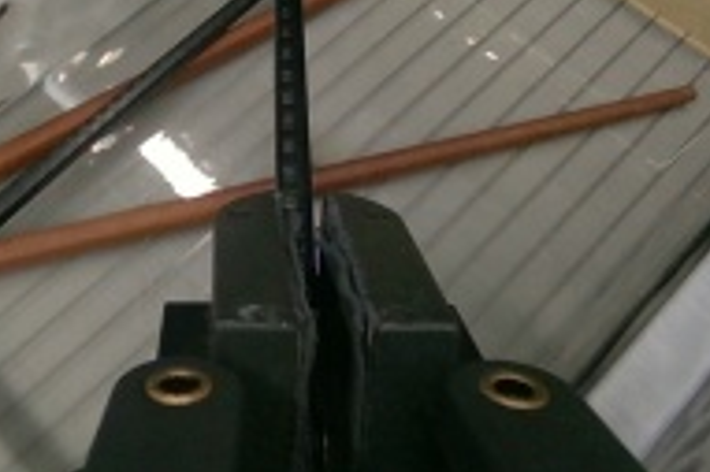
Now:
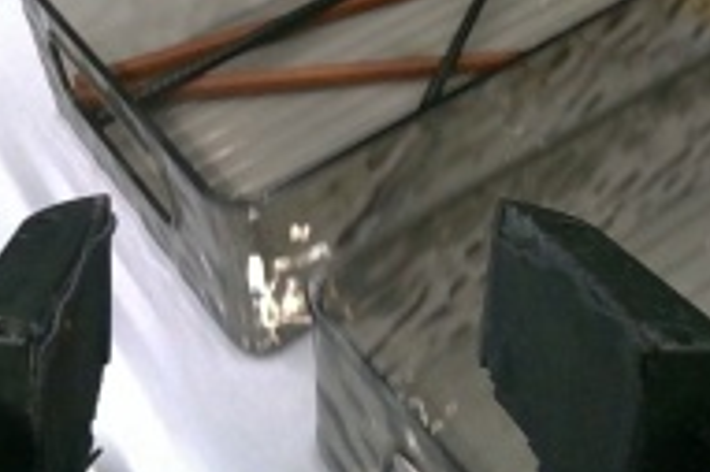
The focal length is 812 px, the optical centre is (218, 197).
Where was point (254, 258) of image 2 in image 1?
out of view
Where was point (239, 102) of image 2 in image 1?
[51, 271]
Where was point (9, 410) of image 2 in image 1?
on the gripper
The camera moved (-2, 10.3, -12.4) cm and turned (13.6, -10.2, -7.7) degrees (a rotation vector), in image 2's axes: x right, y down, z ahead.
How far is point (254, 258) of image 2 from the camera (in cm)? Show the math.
Same point in image 1: out of view, so can't triangulate
Depth by eye ≈ 21.2 cm
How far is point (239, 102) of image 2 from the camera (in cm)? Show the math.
Same point in image 1: (51, 271)
Lens distortion: small
With the camera's turn undone = (51, 271) rotated by (-13.6, 10.2, 7.7) degrees = (172, 455)
Disparity in y = 455 - 102 = 353 px
Pixels from centre = 455 - 197 = 258 px
Depth = (focal length * move down - pixels from centre * move ahead) / disparity = (812 * 10.3 - 258 * (-12.4)) / 353 = (8363.6 - (-3199.2)) / 353 = 11562.8 / 353 = 32.8 cm
